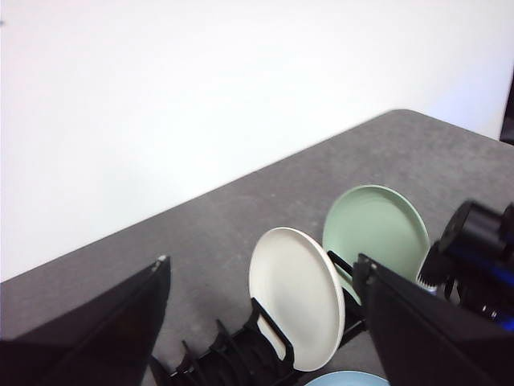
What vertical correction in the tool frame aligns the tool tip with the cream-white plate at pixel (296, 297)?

down 262 millimetres

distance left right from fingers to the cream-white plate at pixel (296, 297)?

right 50 millimetres

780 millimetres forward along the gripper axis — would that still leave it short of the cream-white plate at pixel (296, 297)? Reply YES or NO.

NO

